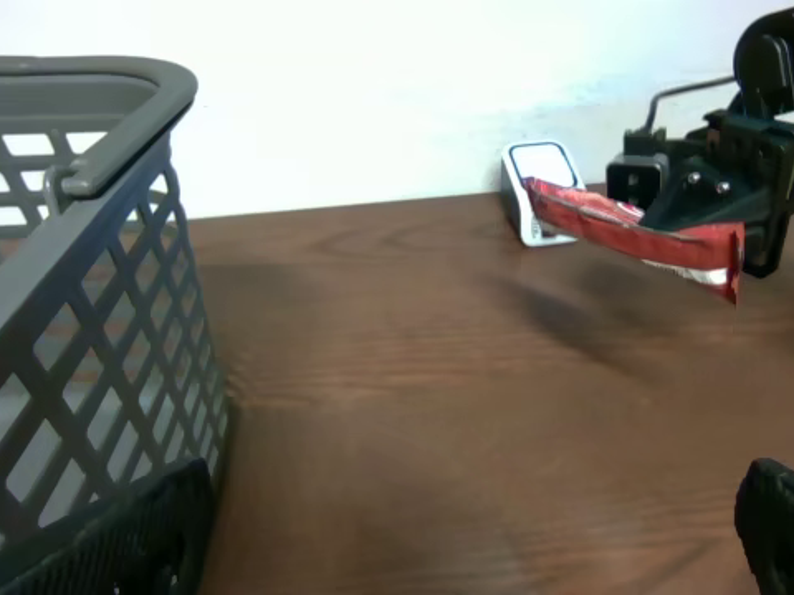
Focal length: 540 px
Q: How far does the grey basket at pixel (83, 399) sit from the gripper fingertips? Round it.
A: approximately 19 cm
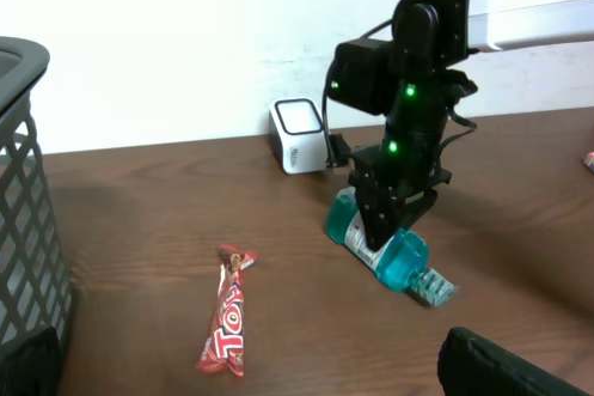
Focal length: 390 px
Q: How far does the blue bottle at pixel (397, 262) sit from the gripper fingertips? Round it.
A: approximately 39 cm
